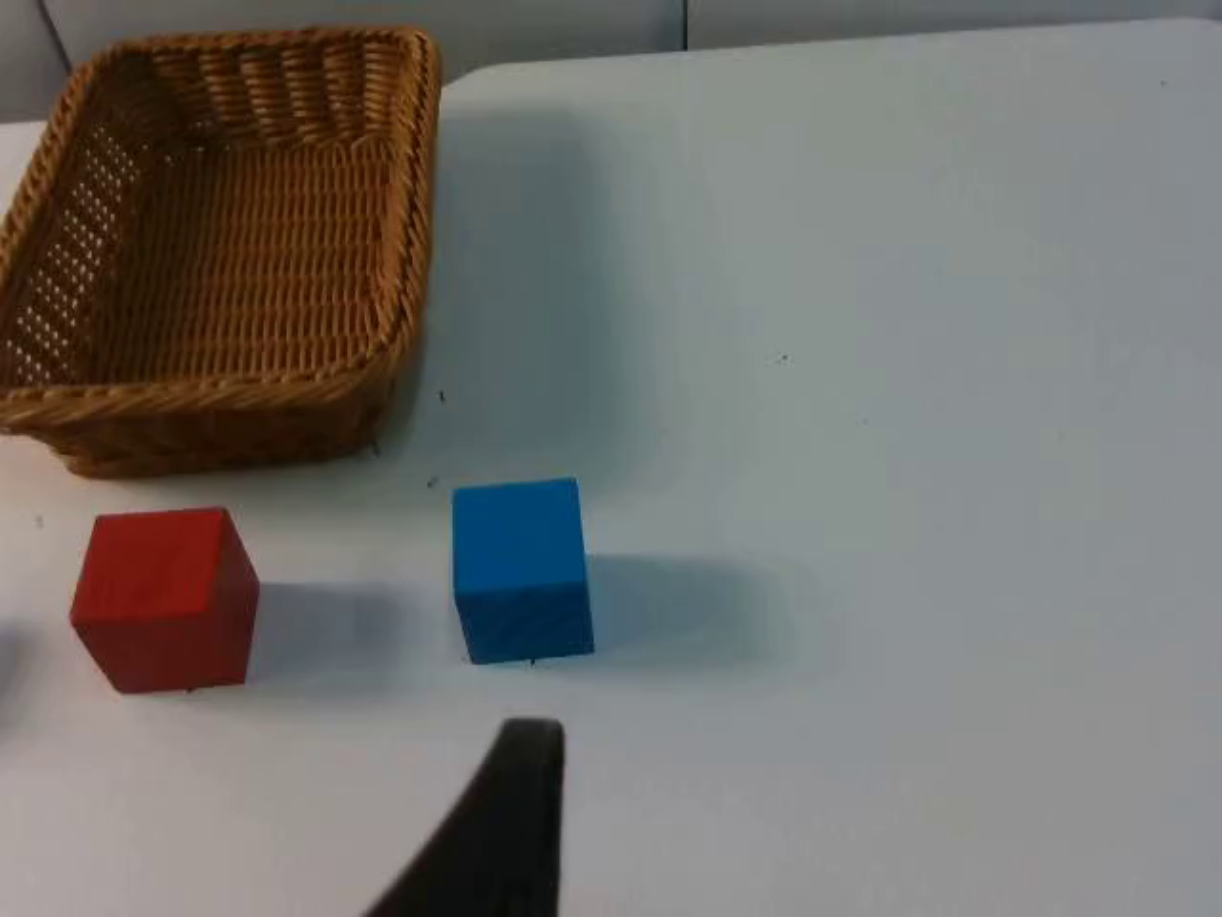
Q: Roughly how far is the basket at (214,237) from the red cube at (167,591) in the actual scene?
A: ~27.2 cm
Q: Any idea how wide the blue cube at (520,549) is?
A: ~4.9 cm
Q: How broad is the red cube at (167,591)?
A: ~7.0 cm
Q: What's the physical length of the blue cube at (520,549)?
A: ~6.8 cm
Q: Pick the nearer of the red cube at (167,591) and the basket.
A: the red cube
